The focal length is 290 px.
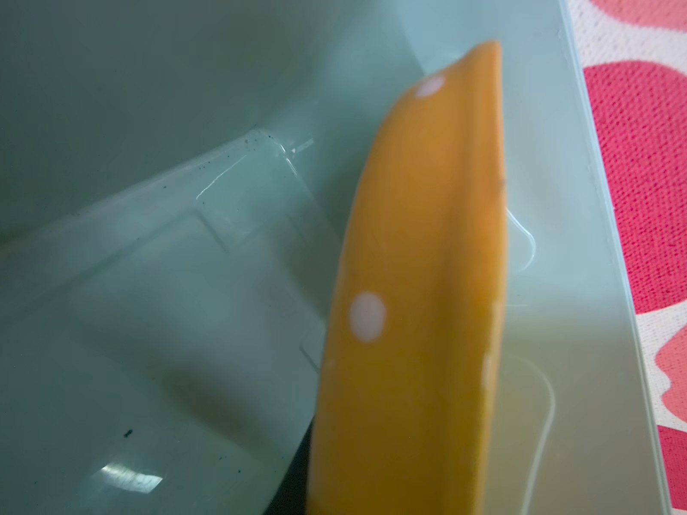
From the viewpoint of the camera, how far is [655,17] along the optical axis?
4.75 inches

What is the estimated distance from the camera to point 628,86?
138mm

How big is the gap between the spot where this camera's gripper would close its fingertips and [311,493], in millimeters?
37

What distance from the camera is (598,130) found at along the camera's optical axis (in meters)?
0.155

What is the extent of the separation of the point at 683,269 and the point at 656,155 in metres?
0.084

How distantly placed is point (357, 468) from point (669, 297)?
0.267 meters

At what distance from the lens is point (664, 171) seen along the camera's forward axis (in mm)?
152

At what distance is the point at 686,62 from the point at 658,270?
0.408 ft

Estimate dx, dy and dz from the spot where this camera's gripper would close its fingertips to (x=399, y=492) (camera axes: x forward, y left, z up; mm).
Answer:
(-40, -5, 8)

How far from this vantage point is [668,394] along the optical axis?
24.2cm

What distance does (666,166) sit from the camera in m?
0.150

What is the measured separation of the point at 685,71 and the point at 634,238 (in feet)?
0.309

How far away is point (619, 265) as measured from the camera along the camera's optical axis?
0.161 m

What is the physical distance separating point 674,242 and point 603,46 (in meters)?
0.126

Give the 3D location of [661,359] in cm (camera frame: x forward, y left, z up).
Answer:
(22.4, -26.5, -7.9)

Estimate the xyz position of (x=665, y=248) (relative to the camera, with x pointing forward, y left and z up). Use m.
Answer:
(0.174, -0.210, 0.006)

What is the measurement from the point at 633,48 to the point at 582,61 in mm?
20

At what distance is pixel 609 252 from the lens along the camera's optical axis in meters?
0.160

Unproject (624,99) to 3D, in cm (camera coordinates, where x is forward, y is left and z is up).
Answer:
(14.1, -14.9, 7.8)

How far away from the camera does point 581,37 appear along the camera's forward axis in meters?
0.136
